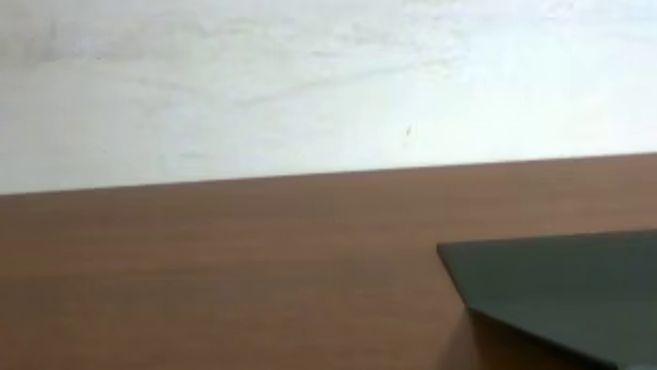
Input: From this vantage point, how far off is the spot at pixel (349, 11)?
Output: approximately 23.2 inches
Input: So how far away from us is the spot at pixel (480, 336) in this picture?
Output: approximately 16.2 inches
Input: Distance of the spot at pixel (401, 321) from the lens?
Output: approximately 16.7 inches
